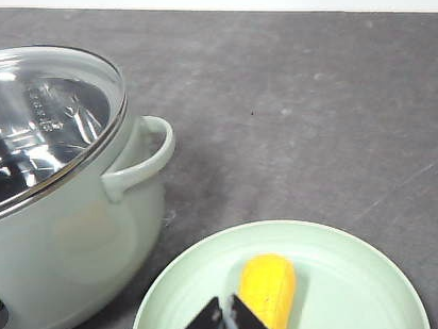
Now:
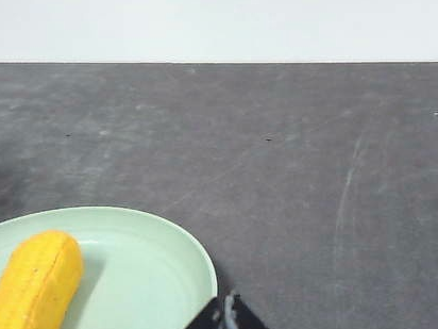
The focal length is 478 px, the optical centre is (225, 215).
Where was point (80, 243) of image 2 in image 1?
[286, 253]
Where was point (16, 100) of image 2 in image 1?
[196, 64]
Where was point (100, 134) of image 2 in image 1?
[282, 114]
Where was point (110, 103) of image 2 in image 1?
[287, 71]
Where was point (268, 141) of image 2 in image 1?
out of view
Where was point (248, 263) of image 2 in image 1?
out of view
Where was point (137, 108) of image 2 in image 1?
[316, 78]
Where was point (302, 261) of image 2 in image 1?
out of view
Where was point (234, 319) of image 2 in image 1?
on the gripper
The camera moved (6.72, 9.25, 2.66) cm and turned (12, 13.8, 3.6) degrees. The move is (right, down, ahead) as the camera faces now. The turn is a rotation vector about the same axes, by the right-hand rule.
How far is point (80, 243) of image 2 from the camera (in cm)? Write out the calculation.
Same point in image 1: (286, 253)
Lens distortion: small
Corrected for the turn = (286, 253) rotated by (-12, -13.8, -3.6) degrees = (176, 357)
Shift in y = 357 - 243 = 114 px
Pixels from centre = 357 - 215 = 142 px
Depth = (focal length * move down - pixels from centre * move ahead) / shift = (478 * 9.25 - 142 * 2.66) / 114 = (4421.5 - 377.72) / 114 = 4043.78 / 114 = 35.5 cm
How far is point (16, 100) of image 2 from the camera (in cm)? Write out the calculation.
Same point in image 1: (196, 64)
Lens distortion: small
Corrected for the turn = (196, 64) rotated by (-12, -13.8, -3.6) degrees = (73, 170)
Shift in y = 170 - 100 = 70 px
Pixels from centre = 170 - 215 = -45 px
Depth = (focal length * move down - pixels from centre * move ahead) / shift = (478 * 9.25 - (-45) * 2.66) / 70 = (4421.5 - (-119.7)) / 70 = 4541.2 / 70 = 64.9 cm
